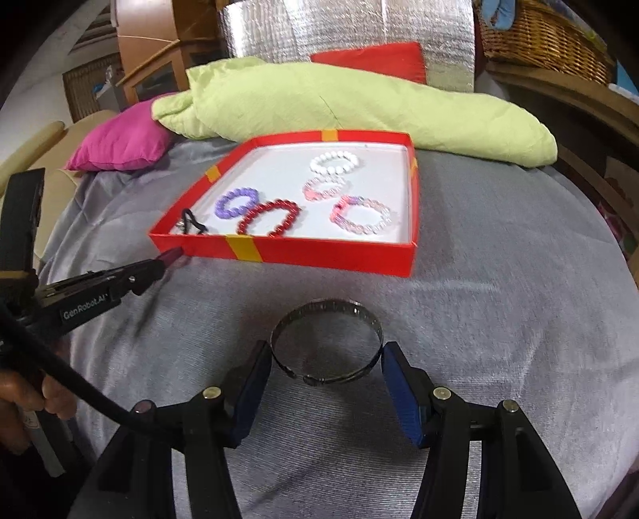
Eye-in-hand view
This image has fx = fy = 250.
For this image, is the camera closer to the spot at column 146, row 267 or not, when compared with the spot at column 151, row 163? -> yes
I need to know which is nearer the camera, the spot at column 308, row 293 or the spot at column 392, row 114. -> spot at column 308, row 293
Work out which of the spot at column 264, row 273 and the spot at column 251, row 337 is closer to the camera. -> spot at column 251, row 337
